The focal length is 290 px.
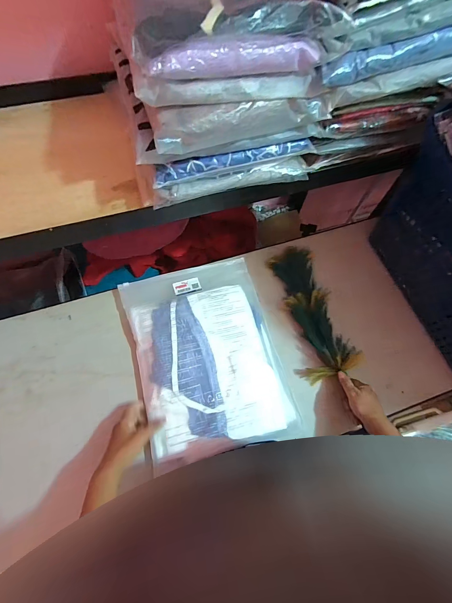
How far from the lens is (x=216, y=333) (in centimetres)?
59.8

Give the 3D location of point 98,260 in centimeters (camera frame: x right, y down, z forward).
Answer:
(-39.9, -12.9, 89.7)

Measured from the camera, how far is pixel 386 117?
50.9 centimetres

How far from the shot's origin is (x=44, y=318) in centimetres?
62.0

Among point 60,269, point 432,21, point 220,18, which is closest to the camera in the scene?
point 220,18

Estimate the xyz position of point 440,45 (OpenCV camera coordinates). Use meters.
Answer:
(0.310, -0.368, 0.412)

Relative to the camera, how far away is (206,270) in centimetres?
68.6

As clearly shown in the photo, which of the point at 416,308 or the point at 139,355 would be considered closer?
the point at 139,355

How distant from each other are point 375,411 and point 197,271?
460 millimetres

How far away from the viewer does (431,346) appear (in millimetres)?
649

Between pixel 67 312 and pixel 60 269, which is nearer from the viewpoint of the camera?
pixel 67 312

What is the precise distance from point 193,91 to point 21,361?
0.596 meters

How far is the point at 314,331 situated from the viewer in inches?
23.91

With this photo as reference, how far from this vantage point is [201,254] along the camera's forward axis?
0.959 m

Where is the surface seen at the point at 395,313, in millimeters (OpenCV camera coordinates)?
(412, 29, 696)

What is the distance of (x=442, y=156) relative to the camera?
0.460 meters

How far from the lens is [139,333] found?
58.7 cm

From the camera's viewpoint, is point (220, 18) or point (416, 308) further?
point (416, 308)

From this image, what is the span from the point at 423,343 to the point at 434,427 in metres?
0.181

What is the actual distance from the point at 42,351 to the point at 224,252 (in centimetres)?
60.8

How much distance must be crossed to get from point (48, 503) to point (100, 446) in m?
0.113

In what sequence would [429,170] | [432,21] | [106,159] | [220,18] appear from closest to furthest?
[220,18], [432,21], [429,170], [106,159]

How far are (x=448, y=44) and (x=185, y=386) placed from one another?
67.8cm
